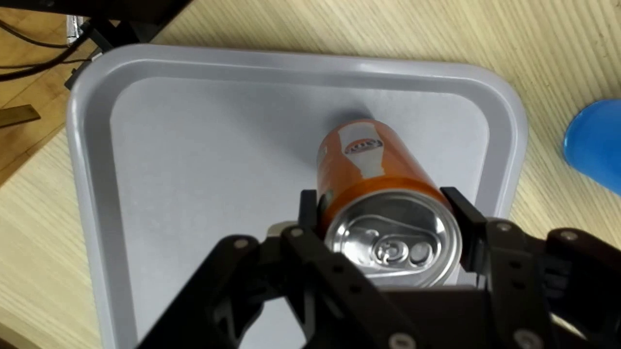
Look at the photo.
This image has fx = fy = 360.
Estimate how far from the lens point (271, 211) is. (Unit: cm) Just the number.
27.0

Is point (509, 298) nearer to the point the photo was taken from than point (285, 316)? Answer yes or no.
Yes

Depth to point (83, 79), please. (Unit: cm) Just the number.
22.5

